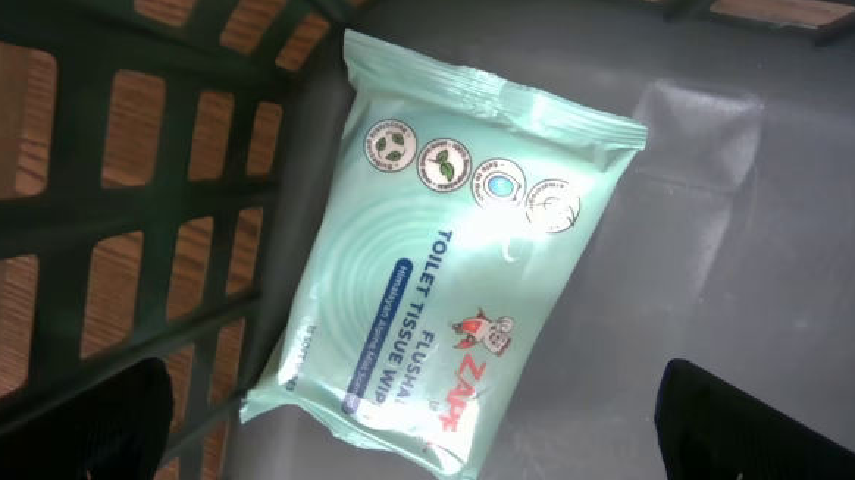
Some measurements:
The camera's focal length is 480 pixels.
(1) Say the move that gets the fingers lined up with the pale green tissue packet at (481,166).
Solution: 21 mm right, 28 mm up.
(2) What's the forward offset of the pale green tissue packet from the fingertips along the tool axis?
Solution: Approx. 51 mm.
